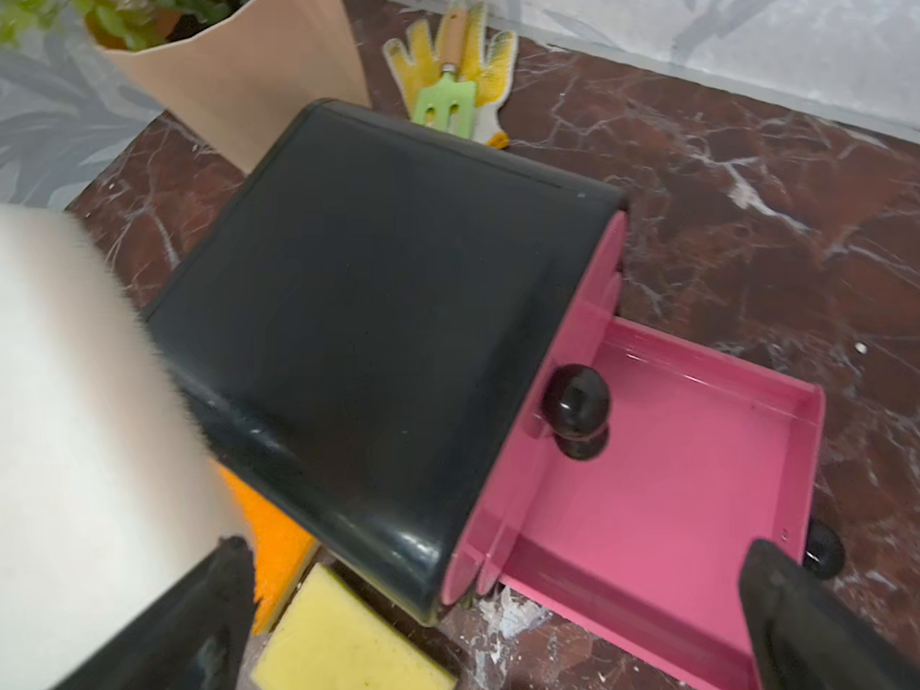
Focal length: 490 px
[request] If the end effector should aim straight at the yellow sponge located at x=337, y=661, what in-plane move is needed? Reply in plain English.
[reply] Jog 3.9 in left and 9.6 in down.
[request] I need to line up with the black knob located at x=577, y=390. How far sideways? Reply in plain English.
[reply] Should be 1.4 in right.
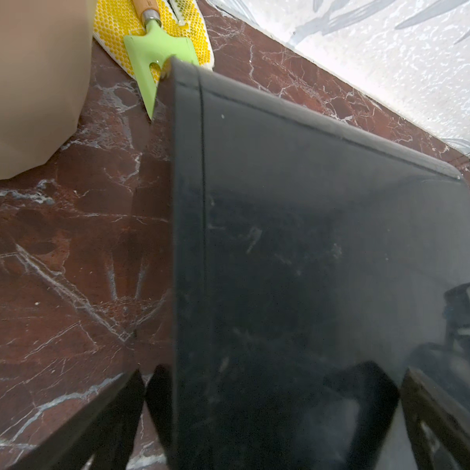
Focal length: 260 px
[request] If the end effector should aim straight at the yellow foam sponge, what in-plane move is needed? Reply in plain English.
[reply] Jog 5.9 in left and 5.7 in up.
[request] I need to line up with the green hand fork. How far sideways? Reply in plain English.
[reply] Should be 4.7 in left.
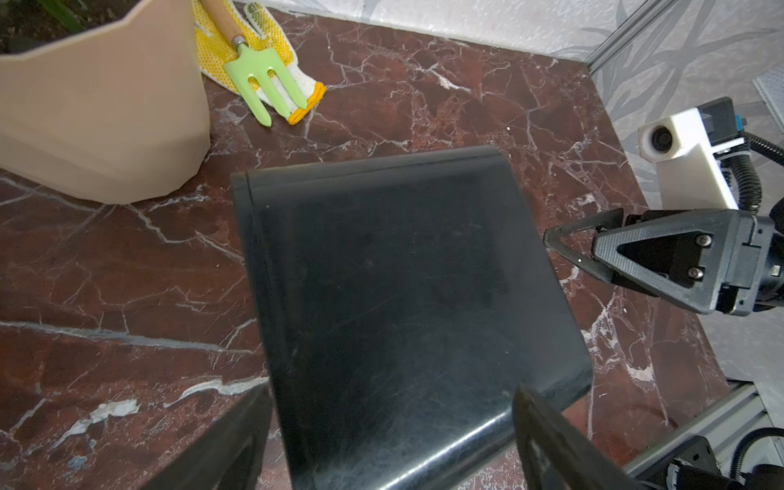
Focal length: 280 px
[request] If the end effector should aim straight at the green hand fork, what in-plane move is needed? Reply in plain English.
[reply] Jog 6.8 in left and 4.8 in up.
